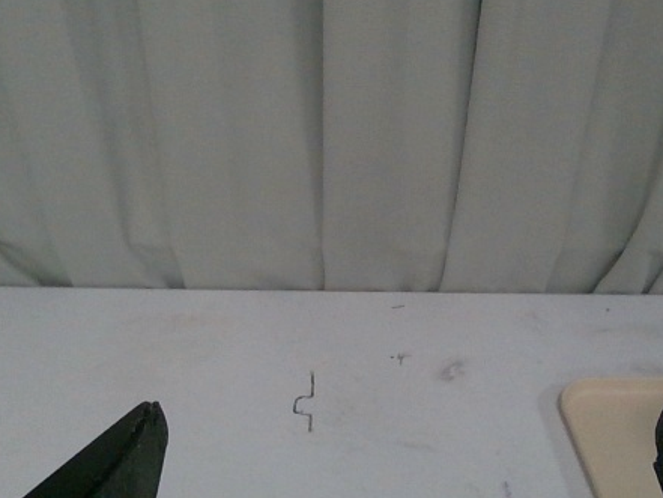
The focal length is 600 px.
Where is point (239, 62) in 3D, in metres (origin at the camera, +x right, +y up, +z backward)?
(-0.072, 0.146, -0.481)

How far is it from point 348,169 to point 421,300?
0.17 metres

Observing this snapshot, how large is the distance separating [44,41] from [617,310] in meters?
0.56

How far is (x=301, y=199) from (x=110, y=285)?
0.23 meters

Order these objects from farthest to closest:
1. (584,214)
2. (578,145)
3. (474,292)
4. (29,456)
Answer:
(474,292), (584,214), (578,145), (29,456)

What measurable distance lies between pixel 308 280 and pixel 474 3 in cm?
29.4

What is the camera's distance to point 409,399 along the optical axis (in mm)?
478

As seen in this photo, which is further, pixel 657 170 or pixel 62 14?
pixel 657 170

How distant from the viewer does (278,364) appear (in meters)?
0.52

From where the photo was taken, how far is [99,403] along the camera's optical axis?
47.8cm

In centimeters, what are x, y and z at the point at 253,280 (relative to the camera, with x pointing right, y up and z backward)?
(-7.9, -3.2, -61.0)

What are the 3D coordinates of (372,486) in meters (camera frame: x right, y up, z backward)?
(0.028, -0.163, -0.402)

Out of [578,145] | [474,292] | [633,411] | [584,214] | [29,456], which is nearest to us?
[29,456]

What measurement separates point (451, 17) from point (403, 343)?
27.6 centimetres

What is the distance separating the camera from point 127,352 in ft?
1.76

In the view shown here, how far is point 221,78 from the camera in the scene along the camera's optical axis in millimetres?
487

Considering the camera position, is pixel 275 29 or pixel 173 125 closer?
pixel 275 29

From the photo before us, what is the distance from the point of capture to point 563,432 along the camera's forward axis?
0.44 metres

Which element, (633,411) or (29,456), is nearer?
(29,456)

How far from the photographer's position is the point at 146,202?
0.56m

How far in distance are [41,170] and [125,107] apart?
0.319ft

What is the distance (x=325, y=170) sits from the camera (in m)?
0.53

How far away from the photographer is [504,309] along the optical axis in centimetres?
59.2
